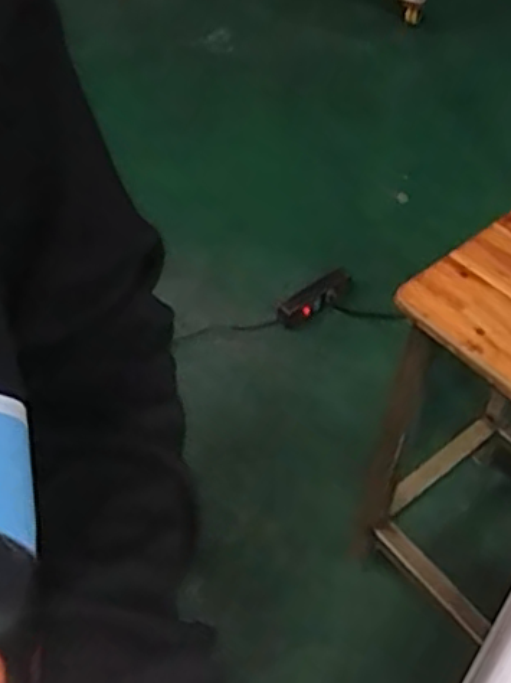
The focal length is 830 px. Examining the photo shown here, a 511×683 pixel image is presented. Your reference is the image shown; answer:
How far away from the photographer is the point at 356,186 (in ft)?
6.05

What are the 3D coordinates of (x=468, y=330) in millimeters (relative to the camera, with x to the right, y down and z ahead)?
(204, -10, 781)

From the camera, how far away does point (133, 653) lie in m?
0.27

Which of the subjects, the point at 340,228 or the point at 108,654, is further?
the point at 340,228

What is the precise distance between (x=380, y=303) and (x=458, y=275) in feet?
2.97

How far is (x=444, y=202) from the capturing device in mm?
1809

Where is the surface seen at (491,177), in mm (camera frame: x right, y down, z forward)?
(543, -376, 1854)

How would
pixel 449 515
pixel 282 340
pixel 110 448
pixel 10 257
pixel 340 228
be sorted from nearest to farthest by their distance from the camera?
pixel 10 257
pixel 110 448
pixel 449 515
pixel 282 340
pixel 340 228

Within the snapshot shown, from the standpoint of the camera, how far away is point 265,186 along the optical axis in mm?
1898

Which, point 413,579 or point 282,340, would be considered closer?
point 413,579

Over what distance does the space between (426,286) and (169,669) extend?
0.61 meters

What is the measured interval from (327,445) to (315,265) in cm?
52.9

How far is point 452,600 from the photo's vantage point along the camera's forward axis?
1102 mm

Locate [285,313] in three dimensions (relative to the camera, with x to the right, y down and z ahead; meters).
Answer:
(0.057, -0.053, 1.534)

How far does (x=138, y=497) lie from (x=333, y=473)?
1.08m

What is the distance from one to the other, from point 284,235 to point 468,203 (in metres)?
0.42

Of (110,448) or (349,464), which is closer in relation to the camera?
(110,448)

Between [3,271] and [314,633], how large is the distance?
1042 millimetres

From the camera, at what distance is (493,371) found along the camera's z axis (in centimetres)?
75.7

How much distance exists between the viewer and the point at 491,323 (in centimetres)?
78.9

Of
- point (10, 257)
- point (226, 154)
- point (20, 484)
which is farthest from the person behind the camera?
point (226, 154)

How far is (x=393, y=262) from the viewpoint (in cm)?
176.1

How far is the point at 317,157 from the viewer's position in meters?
1.89
